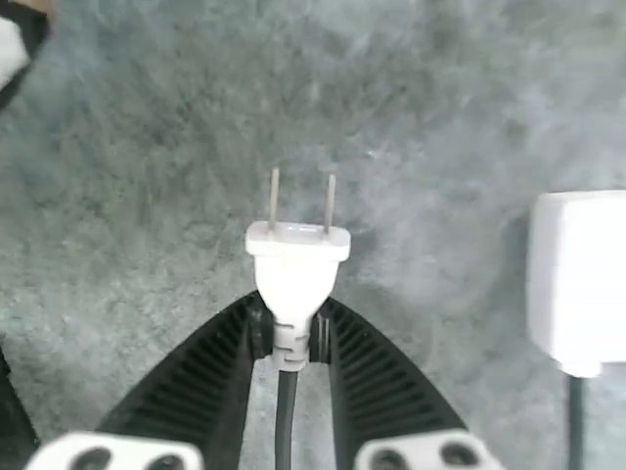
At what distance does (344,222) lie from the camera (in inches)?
5.29

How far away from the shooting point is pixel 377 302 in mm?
145

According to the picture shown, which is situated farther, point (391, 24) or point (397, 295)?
point (397, 295)

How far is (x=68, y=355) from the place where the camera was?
14.8cm

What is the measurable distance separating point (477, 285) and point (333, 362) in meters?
0.06

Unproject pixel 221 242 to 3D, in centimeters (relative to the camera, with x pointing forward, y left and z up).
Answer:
(13.5, 3.1, -0.2)

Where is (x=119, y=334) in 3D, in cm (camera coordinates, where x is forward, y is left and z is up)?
(14.6, 6.6, -3.2)

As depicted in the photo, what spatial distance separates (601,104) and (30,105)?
156mm

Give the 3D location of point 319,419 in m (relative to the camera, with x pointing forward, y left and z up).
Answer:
(0.161, 0.001, -0.067)

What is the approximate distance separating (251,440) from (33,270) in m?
0.09

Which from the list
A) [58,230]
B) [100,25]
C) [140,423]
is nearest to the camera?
[140,423]

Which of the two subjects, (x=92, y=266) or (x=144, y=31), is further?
(x=92, y=266)

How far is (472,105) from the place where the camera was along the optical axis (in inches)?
4.83

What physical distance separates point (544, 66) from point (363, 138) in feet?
0.17

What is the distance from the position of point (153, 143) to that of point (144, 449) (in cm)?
8.1

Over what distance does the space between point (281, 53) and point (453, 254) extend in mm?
78

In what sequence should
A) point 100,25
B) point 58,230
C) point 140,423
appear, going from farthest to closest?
point 58,230 > point 100,25 > point 140,423

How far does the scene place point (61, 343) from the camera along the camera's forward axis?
0.478ft

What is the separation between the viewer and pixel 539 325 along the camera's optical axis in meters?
0.15

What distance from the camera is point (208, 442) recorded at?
79mm

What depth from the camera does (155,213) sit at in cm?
13.1

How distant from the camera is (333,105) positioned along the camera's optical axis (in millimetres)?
121

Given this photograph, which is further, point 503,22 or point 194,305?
point 194,305
